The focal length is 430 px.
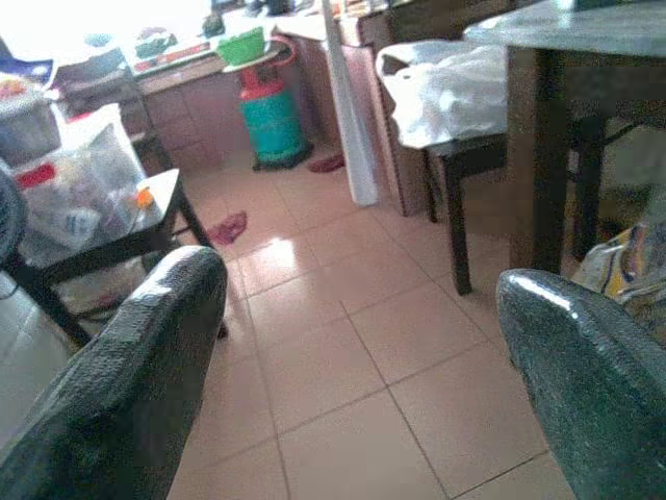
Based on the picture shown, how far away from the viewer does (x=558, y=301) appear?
7.9 centimetres

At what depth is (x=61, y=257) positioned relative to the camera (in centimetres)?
99.6

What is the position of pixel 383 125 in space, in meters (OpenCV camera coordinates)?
(0.150, -0.403, 1.385)

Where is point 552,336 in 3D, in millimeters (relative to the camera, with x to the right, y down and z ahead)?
(40, 17, 80)

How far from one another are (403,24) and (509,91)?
0.708 m

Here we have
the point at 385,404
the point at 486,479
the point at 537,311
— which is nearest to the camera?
the point at 537,311

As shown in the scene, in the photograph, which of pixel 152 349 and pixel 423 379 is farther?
pixel 423 379

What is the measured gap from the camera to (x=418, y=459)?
84.6 centimetres

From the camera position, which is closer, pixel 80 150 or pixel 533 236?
pixel 533 236

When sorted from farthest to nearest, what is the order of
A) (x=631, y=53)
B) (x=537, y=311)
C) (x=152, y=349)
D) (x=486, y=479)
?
(x=486, y=479), (x=631, y=53), (x=537, y=311), (x=152, y=349)

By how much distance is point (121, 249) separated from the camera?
1.021 metres

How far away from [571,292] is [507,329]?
23 mm

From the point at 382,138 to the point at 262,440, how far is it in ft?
3.257

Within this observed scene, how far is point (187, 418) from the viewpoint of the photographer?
80 mm

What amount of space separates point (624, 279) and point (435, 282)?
1.555ft

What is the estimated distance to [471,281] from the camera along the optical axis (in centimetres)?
121.1

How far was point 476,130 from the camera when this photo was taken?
3.158 ft

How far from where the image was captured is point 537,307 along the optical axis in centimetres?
8.5

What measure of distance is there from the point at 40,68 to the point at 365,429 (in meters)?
1.141

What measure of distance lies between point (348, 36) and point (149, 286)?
1411 mm

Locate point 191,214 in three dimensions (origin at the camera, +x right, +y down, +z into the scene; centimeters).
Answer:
(-47.6, -11.4, 138.5)

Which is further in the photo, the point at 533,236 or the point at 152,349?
the point at 533,236

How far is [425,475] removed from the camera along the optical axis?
32.37 inches
